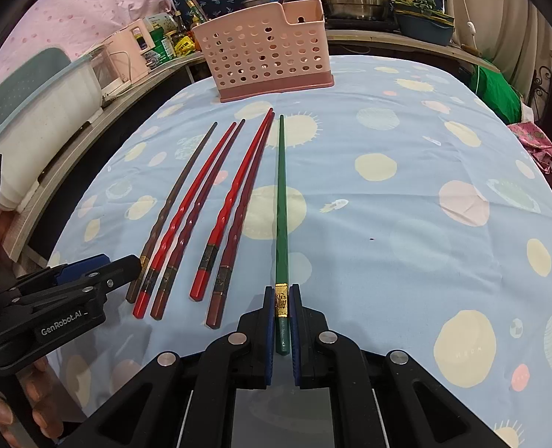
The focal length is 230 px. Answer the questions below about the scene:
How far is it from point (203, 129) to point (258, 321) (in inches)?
10.94

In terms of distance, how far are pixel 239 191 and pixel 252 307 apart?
100 mm

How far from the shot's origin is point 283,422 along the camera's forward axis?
85 mm

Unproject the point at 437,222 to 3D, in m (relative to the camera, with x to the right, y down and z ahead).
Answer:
(0.111, -0.003, 0.130)

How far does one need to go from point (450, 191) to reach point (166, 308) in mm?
230

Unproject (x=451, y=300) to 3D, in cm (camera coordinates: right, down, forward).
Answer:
(10.3, 4.3, 9.9)

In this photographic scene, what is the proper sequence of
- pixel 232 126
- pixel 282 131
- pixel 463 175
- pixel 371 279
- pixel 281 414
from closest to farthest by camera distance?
pixel 281 414 → pixel 371 279 → pixel 463 175 → pixel 282 131 → pixel 232 126

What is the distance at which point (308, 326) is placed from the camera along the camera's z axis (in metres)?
0.085

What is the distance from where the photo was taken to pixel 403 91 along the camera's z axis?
25.2cm

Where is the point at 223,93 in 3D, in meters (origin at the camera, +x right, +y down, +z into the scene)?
(-0.088, -0.219, 0.332)

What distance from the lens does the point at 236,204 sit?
0.598 feet

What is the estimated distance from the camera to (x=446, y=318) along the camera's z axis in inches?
3.72

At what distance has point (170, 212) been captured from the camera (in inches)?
7.81

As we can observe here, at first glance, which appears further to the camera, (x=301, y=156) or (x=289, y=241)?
(x=301, y=156)

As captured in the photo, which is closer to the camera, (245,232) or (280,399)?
(280,399)

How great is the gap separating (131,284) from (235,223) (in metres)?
0.103

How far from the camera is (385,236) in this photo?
5.32 inches

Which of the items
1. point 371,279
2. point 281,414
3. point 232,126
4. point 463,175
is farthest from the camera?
point 232,126

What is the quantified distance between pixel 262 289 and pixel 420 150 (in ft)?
0.596

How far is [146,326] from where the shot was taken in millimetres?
134

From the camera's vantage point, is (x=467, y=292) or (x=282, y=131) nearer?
(x=467, y=292)

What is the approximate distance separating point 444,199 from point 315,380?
0.155 metres

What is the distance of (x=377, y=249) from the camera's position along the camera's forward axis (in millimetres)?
132
